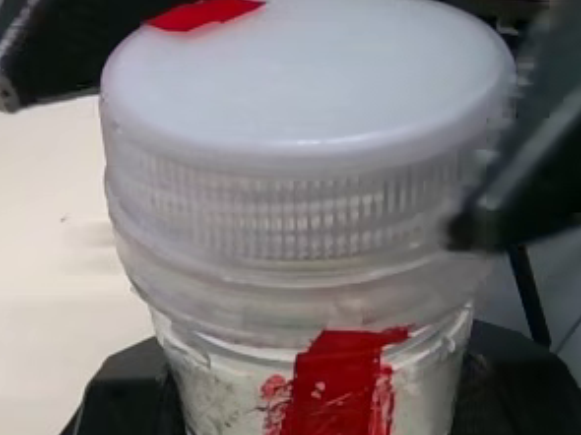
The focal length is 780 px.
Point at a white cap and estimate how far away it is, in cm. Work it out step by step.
Position in the image: (288, 126)
Edge pixels: (104, 137), (496, 123)
Apparent size = √((496 − 104)² + (137 − 123)²) = 392 px
Physical size ≈ 3.2 cm
Distance from the camera = focal length × physical size / apparent size = 780 × 3.2 / 392 = 6.4 cm
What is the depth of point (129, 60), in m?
0.070
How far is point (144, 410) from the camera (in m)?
0.072
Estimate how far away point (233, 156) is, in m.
0.058
